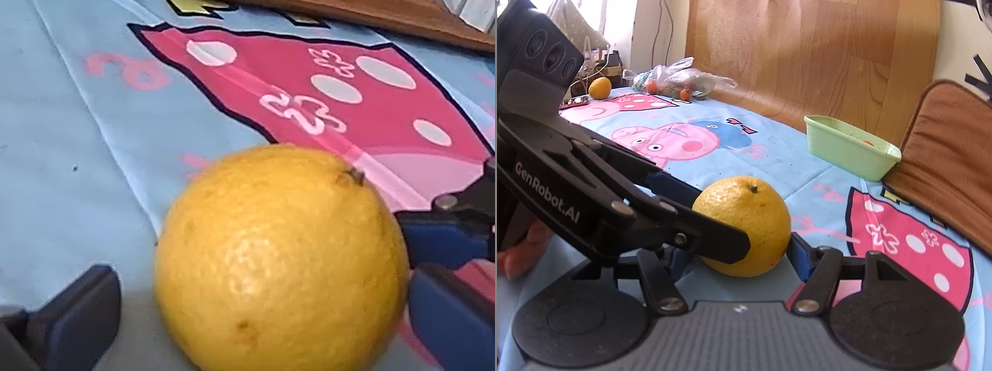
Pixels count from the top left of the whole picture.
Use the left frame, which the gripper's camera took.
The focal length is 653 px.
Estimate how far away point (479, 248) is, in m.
0.18
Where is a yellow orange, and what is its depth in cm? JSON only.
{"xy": [281, 269], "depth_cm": 13.4}
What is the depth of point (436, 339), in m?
0.13
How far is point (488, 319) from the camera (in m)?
0.11
